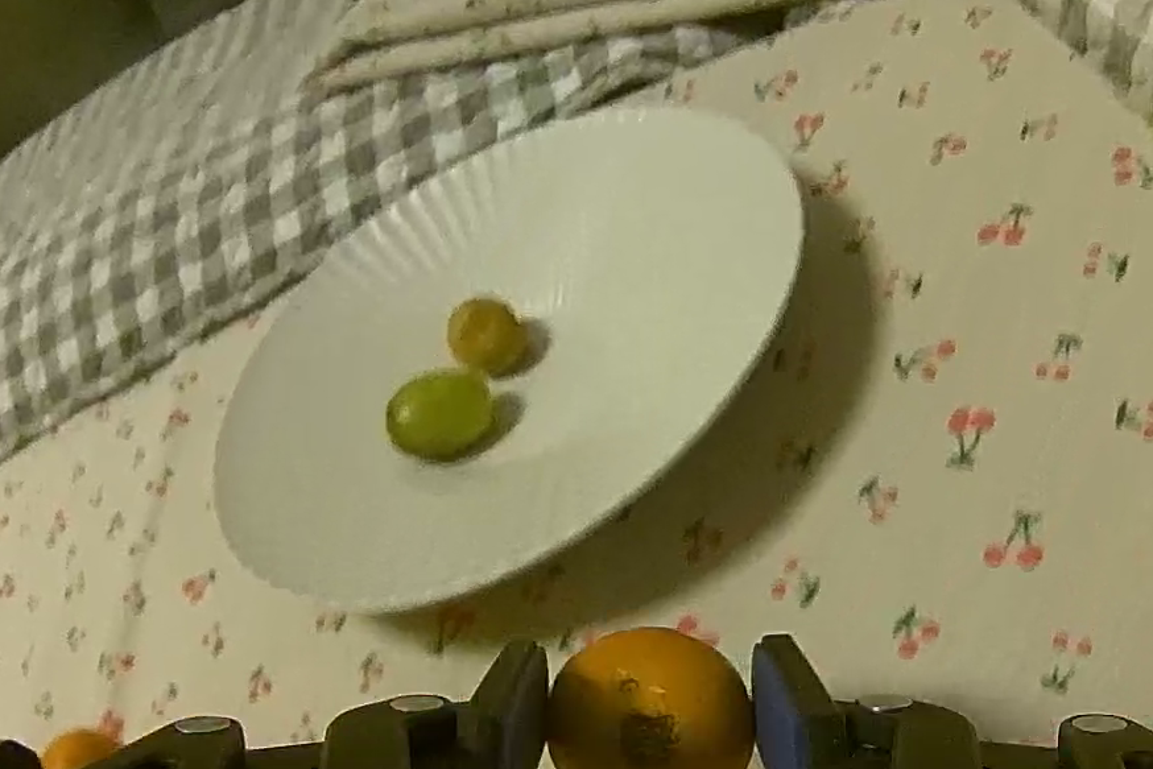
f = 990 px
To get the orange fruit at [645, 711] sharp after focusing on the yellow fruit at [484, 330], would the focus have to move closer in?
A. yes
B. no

A.

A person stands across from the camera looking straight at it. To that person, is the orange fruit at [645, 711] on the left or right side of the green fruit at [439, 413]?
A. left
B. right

A.

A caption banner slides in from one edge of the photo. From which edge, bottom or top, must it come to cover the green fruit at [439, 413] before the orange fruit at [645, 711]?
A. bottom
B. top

B.

